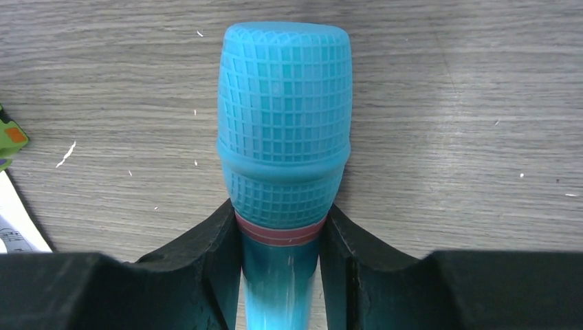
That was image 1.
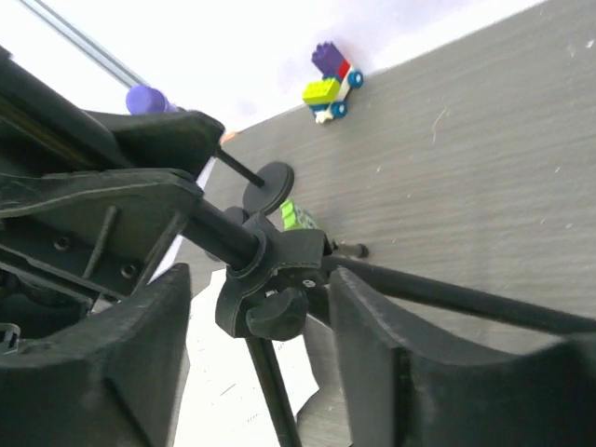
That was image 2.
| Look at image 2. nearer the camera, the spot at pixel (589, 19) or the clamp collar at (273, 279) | The clamp collar at (273, 279). |
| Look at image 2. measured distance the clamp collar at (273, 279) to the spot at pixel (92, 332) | 99 millimetres. |
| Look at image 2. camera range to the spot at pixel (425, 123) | 553 millimetres. |
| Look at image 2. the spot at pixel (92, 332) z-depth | 82 millimetres. |
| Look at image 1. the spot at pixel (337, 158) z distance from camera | 99 millimetres. |
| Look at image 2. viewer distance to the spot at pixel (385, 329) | 89 millimetres. |
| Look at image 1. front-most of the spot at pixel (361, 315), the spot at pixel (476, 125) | The spot at pixel (361, 315). |
